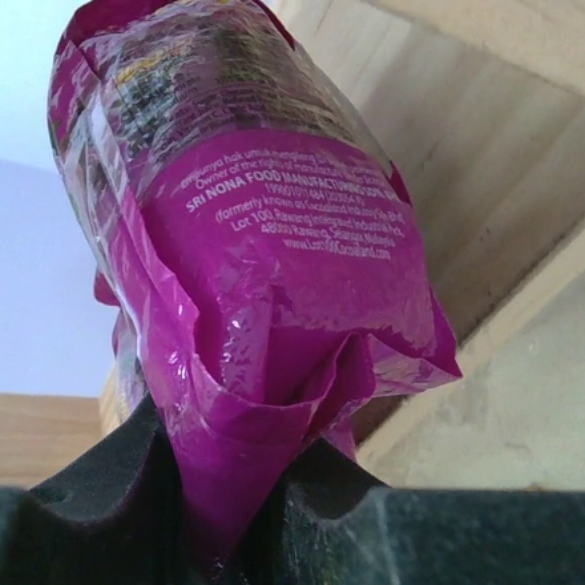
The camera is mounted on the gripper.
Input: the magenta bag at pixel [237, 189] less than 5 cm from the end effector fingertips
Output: No.
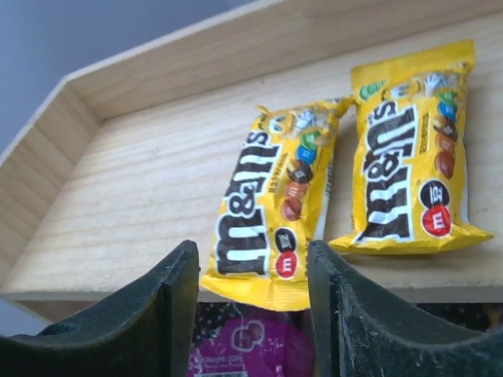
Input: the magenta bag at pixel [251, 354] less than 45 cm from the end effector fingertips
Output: Yes.
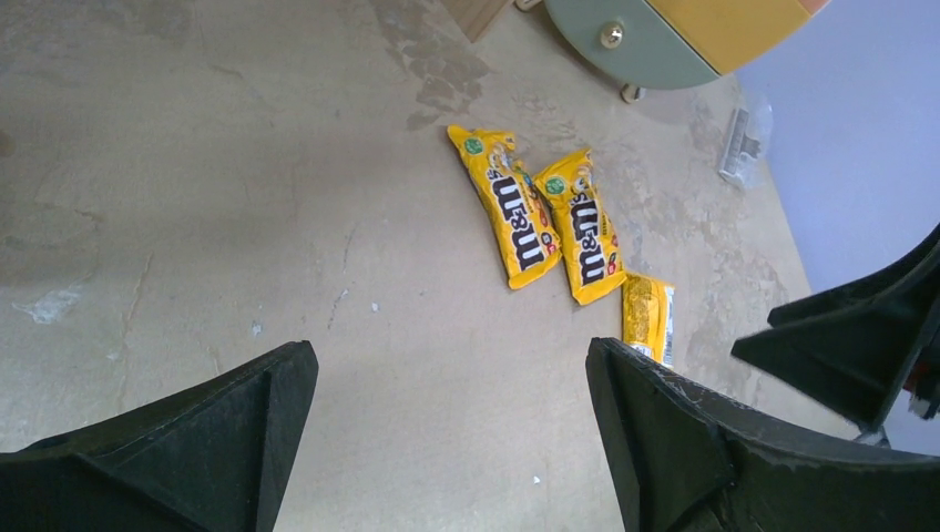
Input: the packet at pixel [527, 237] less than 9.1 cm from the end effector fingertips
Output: No.
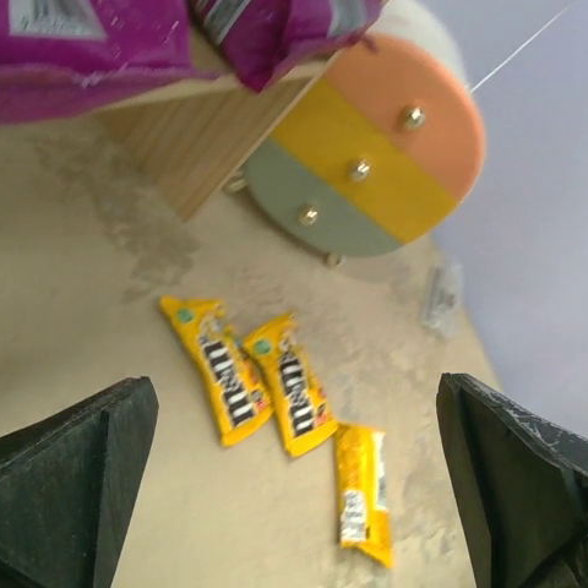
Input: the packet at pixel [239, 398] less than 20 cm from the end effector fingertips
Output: No.
